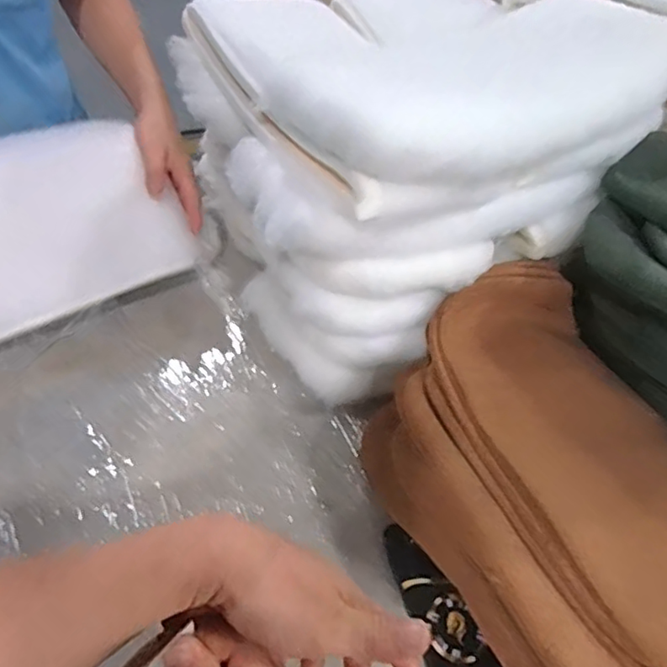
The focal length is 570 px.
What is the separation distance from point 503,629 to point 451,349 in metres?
0.278

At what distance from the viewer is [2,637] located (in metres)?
0.285

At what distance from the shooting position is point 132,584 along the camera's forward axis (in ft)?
1.008

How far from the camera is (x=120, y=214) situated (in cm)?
69.7

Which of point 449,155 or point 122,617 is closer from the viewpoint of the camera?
point 122,617

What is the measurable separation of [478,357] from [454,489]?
170mm

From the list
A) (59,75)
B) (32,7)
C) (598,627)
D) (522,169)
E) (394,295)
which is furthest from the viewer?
(59,75)

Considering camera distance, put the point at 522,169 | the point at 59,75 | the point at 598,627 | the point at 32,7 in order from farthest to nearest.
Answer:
the point at 59,75 → the point at 32,7 → the point at 522,169 → the point at 598,627

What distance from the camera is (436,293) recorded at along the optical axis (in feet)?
2.109

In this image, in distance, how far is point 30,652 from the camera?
0.289 meters

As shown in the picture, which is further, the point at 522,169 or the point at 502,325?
the point at 502,325

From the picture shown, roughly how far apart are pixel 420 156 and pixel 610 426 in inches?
14.65

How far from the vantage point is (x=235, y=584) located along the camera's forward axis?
1.036ft

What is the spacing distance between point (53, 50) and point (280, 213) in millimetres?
463

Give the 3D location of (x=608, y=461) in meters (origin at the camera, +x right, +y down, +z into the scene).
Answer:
(0.287, 0.133, 0.595)

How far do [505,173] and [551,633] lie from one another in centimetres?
39.8

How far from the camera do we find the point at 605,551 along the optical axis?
529 mm

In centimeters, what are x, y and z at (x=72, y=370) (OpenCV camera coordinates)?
(-34.0, 4.8, 74.4)

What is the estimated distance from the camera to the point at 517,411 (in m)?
0.623

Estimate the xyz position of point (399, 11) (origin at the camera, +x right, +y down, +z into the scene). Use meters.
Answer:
(0.089, -0.437, 0.757)

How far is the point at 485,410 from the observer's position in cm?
61.7

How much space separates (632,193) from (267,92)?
40.8 cm

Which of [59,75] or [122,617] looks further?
[59,75]
